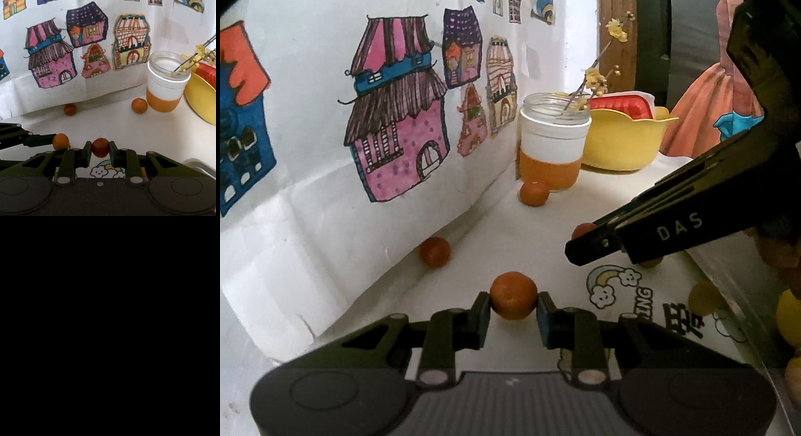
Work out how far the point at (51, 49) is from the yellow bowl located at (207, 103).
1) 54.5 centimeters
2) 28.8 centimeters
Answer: 2
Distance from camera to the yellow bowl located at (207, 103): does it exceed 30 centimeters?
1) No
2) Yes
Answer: 1
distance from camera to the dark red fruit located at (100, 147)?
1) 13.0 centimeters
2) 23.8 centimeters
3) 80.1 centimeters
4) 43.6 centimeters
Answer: 1
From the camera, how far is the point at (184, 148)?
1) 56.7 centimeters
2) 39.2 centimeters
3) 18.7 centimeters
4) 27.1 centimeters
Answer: 3
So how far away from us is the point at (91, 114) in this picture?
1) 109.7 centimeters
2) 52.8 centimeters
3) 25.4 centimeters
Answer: 3
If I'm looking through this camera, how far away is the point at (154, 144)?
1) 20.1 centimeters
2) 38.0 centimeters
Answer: 1
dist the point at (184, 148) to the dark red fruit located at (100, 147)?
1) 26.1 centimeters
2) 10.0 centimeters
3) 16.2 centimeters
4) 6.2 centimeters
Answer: 3
